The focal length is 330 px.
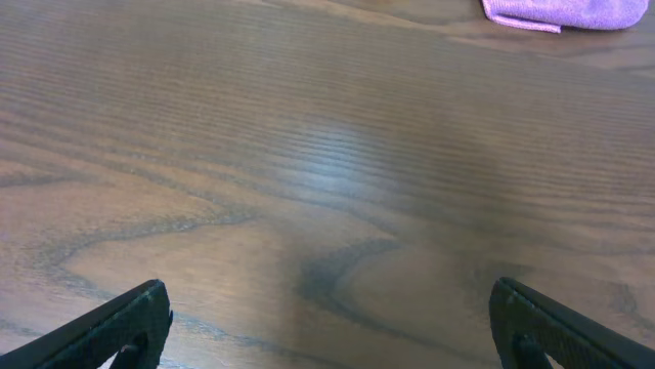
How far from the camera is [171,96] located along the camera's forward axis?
0.729ft

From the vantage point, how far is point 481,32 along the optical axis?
0.28 metres

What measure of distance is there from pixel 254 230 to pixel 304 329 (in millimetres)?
59

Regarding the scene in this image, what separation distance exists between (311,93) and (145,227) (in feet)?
0.44

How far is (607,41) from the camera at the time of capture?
0.941 ft

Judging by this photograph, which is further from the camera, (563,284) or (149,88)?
(149,88)

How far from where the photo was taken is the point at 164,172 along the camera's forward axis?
197 millimetres

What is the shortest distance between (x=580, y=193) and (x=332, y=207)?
0.16 meters

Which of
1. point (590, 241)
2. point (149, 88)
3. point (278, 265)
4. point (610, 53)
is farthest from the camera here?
point (610, 53)

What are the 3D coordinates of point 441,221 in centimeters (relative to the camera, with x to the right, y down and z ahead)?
(7.0, 2.3, 19.8)

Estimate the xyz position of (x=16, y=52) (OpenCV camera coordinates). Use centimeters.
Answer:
(-21.3, -9.0, 22.8)

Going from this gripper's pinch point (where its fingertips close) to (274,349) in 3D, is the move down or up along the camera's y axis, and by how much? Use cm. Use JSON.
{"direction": "down", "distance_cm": 4.5}

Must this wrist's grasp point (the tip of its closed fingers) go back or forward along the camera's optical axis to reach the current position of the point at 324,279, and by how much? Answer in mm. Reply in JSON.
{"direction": "forward", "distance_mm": 82}

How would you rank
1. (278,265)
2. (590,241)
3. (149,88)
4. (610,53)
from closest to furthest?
1. (278,265)
2. (590,241)
3. (149,88)
4. (610,53)

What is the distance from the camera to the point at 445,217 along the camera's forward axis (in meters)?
0.20

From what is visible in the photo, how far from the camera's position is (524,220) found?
202 millimetres

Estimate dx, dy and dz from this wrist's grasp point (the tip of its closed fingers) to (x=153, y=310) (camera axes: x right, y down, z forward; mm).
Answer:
(-45, -2, -8)

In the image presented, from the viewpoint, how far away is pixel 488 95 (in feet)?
0.81

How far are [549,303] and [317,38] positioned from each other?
23.7 cm

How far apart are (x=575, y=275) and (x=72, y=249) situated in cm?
27.9

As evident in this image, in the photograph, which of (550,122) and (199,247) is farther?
(550,122)

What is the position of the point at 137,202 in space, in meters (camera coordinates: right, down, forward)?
(-0.106, 0.011, 0.187)

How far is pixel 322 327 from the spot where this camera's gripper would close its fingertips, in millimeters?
81

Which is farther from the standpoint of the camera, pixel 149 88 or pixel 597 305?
pixel 149 88

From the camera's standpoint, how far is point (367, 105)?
9.17 inches

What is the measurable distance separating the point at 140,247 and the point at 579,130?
29.9cm

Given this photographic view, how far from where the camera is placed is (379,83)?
0.796 ft
